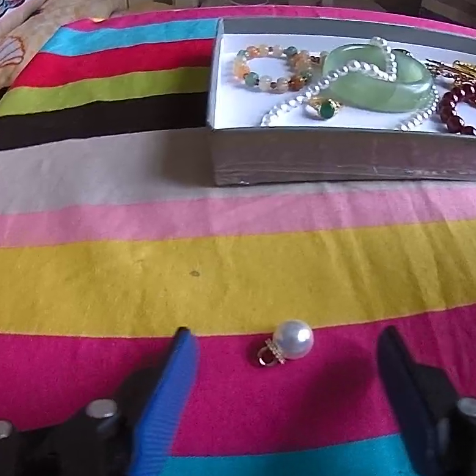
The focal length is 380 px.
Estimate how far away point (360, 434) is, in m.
0.111
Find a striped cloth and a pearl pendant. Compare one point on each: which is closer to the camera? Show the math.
Striped cloth: pixel (83, 233), depth: about 15.7 cm
Pearl pendant: pixel (290, 340), depth: about 12.1 cm
Compare the depths: 12.1 < 15.7
Closer to the camera: pearl pendant
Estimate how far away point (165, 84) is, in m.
0.247
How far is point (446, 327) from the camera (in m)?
0.137
